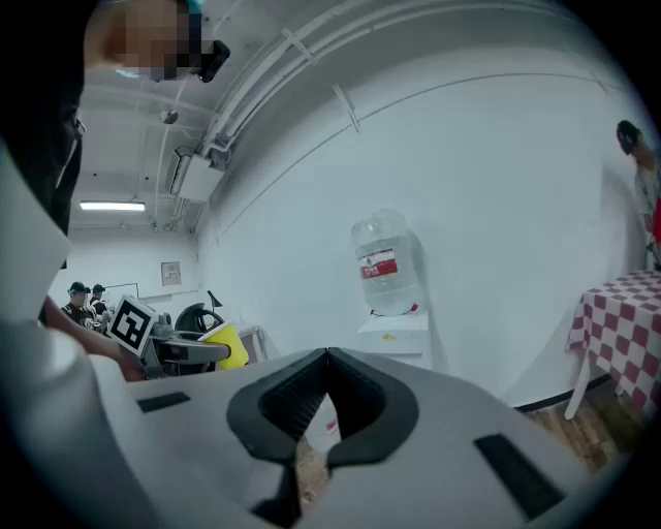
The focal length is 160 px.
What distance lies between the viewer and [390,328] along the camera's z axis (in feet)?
1.87

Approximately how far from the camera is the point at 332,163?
97.2 centimetres

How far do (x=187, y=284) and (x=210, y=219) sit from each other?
5.619 feet

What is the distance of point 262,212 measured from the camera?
1.41 m

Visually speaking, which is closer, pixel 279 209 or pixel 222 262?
pixel 279 209

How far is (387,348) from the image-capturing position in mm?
564

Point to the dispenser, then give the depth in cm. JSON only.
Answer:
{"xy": [398, 331], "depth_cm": 54.2}

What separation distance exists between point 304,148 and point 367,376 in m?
1.48

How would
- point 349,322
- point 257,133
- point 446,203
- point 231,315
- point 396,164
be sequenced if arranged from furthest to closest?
point 231,315 → point 257,133 → point 349,322 → point 396,164 → point 446,203

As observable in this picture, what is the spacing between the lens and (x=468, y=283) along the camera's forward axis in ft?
1.97

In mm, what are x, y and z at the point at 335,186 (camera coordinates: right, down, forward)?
(29, -540, 974)

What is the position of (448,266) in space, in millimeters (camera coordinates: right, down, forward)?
(574, -5, 654)

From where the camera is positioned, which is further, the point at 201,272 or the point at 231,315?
the point at 201,272

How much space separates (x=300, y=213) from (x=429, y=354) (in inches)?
45.95

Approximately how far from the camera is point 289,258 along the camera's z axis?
1234mm

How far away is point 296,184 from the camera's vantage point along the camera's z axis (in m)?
1.15

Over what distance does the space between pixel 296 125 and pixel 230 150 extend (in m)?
1.18

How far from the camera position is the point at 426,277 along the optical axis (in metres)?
0.72
